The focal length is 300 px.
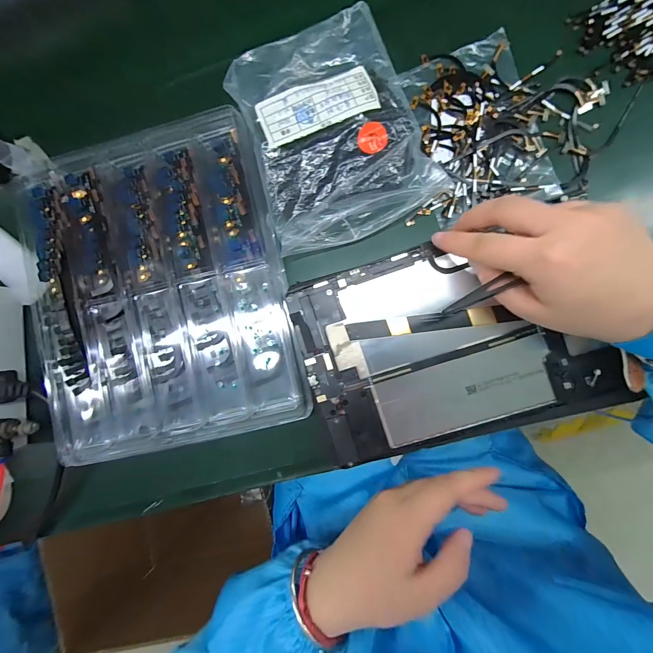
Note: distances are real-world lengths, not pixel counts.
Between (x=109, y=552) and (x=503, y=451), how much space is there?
76.3 cm

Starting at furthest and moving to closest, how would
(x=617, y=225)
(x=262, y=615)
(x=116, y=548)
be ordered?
(x=116, y=548) → (x=262, y=615) → (x=617, y=225)

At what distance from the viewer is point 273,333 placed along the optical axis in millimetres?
260

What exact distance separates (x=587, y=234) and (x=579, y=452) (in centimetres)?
95.0

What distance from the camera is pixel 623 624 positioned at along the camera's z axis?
0.166 metres

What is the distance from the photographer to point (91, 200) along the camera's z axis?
0.275 metres

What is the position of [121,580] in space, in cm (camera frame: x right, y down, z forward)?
(-41.8, 52.0, 62.1)

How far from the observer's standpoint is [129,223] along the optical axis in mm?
274

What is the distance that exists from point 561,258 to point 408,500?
0.168 meters

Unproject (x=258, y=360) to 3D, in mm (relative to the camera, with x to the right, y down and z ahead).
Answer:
(-58, 29, 258)

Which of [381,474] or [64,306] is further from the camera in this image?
[381,474]

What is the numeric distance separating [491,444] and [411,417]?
9.6 centimetres

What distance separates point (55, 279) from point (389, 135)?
1.049 feet

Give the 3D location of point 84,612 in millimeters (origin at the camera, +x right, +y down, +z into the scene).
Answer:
(-443, 523, 556)

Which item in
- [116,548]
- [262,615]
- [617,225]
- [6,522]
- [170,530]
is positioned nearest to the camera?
[617,225]

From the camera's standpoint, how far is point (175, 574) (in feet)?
2.553

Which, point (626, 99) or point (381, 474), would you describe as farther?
point (381, 474)

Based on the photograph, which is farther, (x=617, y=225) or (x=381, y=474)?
(x=381, y=474)

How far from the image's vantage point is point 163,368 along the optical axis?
0.871 feet

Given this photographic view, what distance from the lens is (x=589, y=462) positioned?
31.51 inches

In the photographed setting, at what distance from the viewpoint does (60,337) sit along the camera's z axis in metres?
0.270

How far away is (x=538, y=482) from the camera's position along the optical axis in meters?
0.347

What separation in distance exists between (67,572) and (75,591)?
0.040 meters
